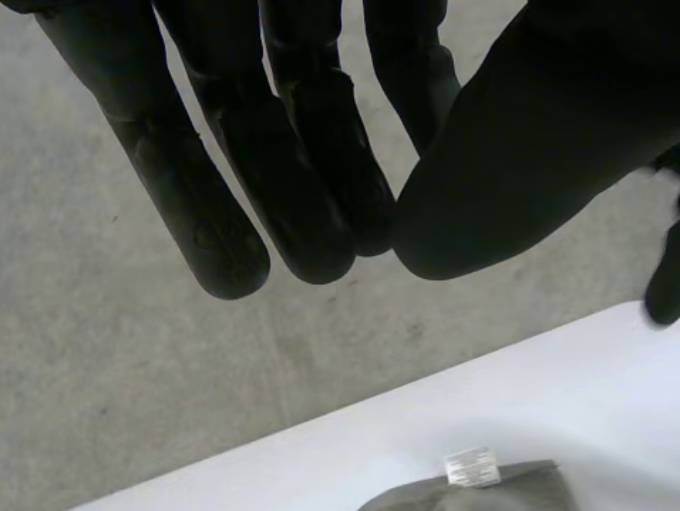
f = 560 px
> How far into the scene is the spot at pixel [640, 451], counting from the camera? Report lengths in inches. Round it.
19
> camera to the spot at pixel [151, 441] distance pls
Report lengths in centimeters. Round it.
69
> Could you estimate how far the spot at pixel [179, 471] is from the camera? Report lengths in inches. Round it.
27
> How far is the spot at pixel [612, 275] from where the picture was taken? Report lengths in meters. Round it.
0.94
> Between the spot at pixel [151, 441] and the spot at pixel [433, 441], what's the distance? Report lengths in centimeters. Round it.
34
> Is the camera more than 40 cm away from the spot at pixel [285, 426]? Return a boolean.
True
